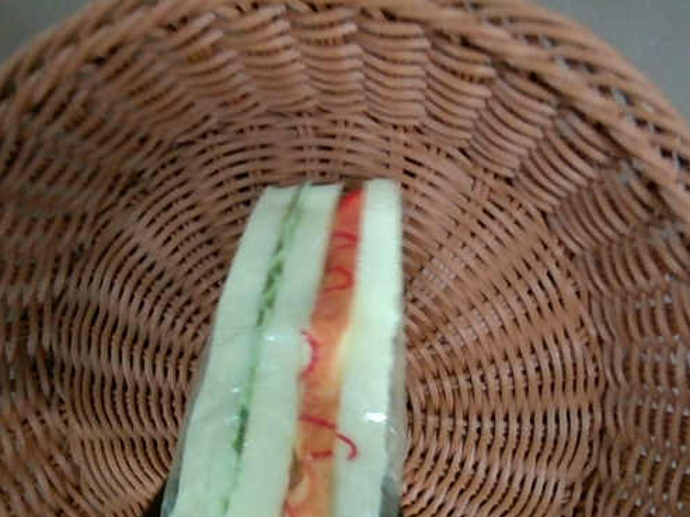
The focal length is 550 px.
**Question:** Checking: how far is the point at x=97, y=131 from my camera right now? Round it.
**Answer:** 7 in

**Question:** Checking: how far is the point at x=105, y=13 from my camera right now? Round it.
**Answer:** 6 in

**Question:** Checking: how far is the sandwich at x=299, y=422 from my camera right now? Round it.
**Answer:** 5 in

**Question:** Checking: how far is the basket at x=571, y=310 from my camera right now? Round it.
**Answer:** 8 in

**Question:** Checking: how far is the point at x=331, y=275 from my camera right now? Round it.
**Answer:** 6 in

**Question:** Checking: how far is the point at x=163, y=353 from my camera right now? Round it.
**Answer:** 8 in

